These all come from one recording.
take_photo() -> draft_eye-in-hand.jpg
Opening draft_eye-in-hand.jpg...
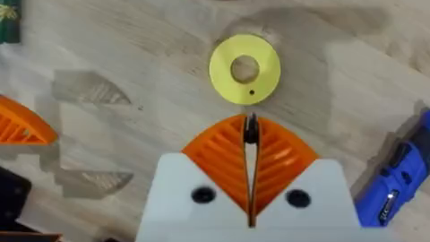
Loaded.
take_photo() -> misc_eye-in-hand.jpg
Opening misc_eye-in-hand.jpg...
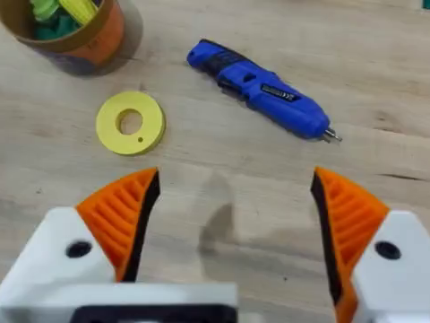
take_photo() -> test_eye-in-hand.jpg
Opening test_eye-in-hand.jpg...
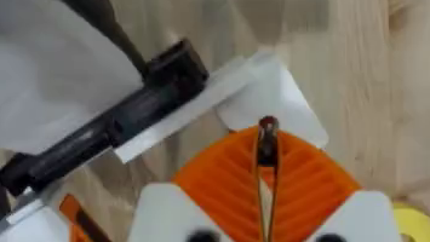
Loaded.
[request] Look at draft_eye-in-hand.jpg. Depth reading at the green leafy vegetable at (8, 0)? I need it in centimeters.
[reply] 40.7 centimeters.
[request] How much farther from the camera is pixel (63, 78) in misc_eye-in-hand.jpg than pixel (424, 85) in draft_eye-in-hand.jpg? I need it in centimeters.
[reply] 7.3 centimeters.
